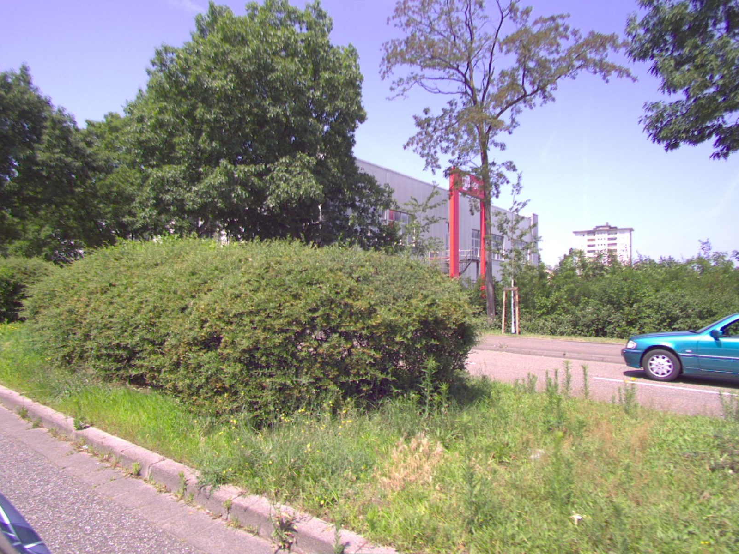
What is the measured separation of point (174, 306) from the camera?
512 centimetres

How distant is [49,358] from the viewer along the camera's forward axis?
6964 millimetres

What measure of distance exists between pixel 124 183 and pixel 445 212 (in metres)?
29.9

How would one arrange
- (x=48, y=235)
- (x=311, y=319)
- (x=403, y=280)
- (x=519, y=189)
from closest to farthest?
1. (x=311, y=319)
2. (x=403, y=280)
3. (x=519, y=189)
4. (x=48, y=235)

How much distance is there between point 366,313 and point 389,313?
275mm

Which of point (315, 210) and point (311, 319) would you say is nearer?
point (311, 319)

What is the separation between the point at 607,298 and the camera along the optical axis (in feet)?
73.4

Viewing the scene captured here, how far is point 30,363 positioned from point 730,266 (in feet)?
87.7

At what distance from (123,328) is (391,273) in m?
3.39

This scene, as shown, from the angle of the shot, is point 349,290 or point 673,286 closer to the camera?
point 349,290

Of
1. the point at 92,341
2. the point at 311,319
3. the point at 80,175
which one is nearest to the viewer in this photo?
the point at 311,319

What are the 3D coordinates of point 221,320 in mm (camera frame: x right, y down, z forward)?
(-1396, 395, 4334)

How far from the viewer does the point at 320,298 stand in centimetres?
418

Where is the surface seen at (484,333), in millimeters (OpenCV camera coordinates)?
(1165, 556, 4716)

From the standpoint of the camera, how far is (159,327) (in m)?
5.11

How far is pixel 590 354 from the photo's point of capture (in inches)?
510

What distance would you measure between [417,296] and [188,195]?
1972 cm

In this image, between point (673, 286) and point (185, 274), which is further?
point (673, 286)

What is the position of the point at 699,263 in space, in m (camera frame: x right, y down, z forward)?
(16.69, -0.65, 23.60)

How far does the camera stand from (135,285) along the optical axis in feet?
19.8

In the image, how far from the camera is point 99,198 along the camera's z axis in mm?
37585

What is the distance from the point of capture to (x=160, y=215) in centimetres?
2520

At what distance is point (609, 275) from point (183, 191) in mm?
23772
